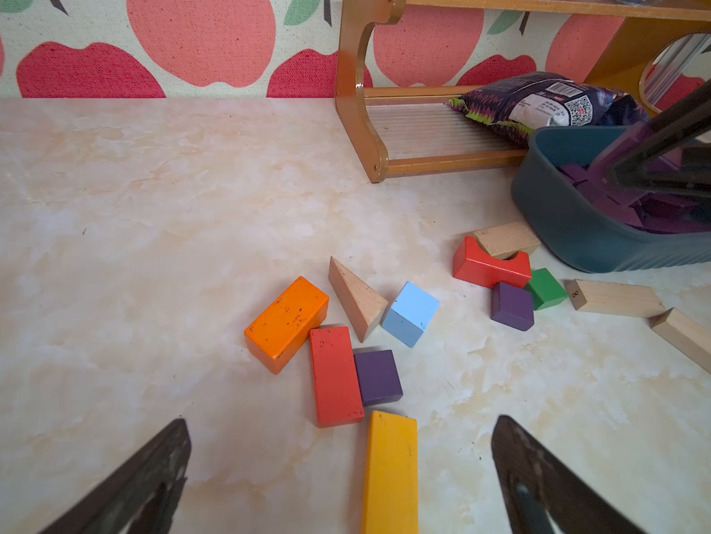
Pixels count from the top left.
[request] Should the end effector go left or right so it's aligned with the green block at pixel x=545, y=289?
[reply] right
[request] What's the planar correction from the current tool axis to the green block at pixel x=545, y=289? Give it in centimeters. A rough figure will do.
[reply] right 18cm, down 5cm
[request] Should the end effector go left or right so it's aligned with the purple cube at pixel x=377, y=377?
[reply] right
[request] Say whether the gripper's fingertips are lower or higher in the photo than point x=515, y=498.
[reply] higher
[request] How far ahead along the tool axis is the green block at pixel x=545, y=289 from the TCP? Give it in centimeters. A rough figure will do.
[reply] 16cm
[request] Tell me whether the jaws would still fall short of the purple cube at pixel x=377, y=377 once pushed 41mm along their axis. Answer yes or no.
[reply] yes
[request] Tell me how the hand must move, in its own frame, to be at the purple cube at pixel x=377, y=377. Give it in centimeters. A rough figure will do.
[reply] right 3cm, down 7cm, forward 9cm
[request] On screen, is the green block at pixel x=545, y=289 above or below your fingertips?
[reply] above
